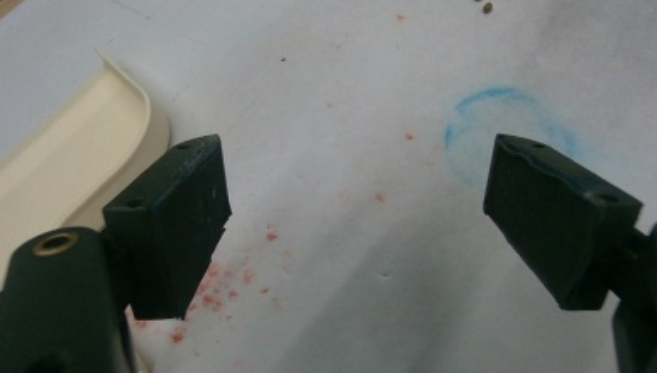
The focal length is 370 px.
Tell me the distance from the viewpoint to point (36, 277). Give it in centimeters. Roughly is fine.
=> 6
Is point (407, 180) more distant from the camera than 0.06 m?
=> yes
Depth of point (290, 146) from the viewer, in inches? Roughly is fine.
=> 7
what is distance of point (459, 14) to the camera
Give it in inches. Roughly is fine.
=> 7
